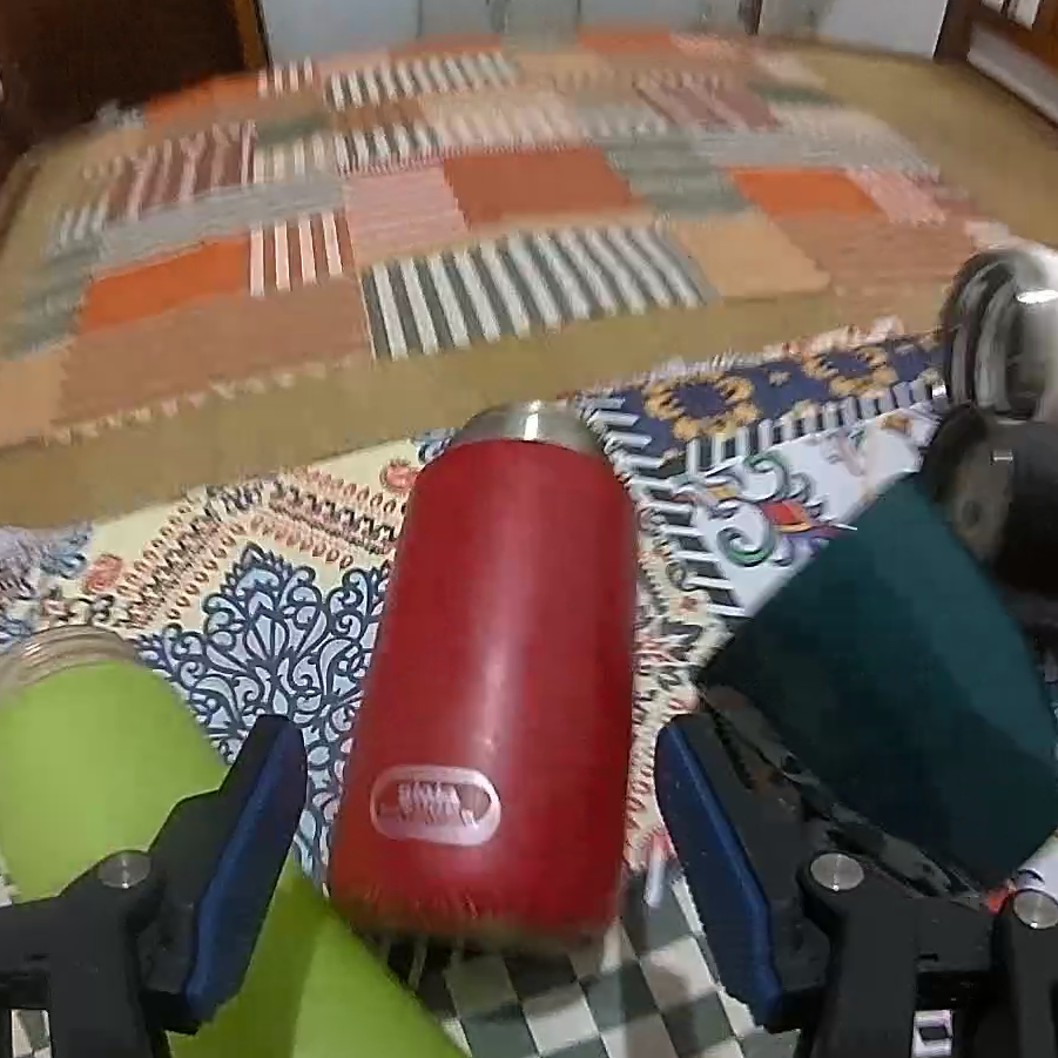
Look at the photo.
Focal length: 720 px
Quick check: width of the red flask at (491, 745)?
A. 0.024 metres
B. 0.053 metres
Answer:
B. 0.053 metres
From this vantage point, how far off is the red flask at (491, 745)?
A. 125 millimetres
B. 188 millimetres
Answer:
A. 125 millimetres
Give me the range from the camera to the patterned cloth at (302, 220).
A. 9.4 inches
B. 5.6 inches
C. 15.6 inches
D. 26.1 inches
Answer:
D. 26.1 inches
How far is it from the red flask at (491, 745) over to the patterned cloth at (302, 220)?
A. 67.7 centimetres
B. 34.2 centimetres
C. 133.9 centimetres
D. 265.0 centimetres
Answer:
A. 67.7 centimetres
